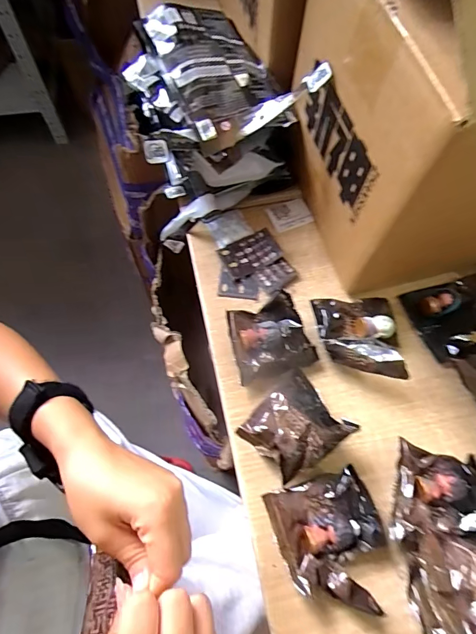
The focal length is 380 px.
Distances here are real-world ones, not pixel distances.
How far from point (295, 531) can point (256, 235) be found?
1.017ft

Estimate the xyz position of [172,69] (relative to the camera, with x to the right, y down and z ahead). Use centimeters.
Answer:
(-6.9, -26.2, 40.6)

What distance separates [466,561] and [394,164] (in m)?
0.303

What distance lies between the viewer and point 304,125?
1.429 ft

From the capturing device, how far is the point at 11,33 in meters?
1.279

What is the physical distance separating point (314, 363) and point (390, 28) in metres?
0.278

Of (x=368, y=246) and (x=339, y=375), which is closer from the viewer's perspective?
(x=368, y=246)

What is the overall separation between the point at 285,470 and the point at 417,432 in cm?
13.8

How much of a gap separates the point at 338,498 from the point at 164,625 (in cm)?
18.1

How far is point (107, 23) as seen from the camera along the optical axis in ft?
3.300

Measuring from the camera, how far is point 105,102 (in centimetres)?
99.7

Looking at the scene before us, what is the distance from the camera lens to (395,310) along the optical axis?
42.4 centimetres

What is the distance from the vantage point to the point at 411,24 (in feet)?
0.835

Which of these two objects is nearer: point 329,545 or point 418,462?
point 329,545

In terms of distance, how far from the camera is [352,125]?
33.0 centimetres

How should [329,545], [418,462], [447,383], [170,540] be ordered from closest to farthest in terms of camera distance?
[170,540], [329,545], [418,462], [447,383]

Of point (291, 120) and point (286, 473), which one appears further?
point (291, 120)

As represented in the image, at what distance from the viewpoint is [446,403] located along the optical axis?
1.263 feet

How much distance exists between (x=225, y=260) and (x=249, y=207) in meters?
0.085

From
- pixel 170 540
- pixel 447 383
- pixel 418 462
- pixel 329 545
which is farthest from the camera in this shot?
pixel 447 383

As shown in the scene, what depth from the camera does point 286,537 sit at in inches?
12.83

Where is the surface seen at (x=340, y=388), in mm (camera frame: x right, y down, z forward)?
(104, 72, 389)

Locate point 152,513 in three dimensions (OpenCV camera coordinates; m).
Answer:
(-0.054, 0.123, 0.241)
